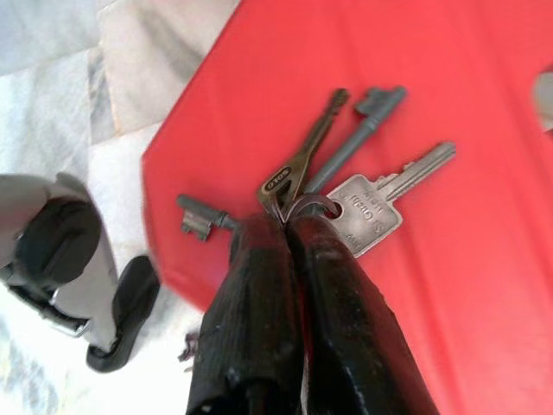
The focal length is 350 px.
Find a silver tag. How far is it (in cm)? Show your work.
Position in the image: (367, 220)
Edge pixels: (339, 186), (380, 239)
Size in the image = √((380 − 339)² + (239 − 186)²) = 67 px
Real size ≈ 2.2 cm
Depth = focal length × real size ÷ size in the image = 350 × 2.2 ÷ 67 = 11.5 cm
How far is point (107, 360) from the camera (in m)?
0.538
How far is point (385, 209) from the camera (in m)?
0.113
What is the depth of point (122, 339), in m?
0.532
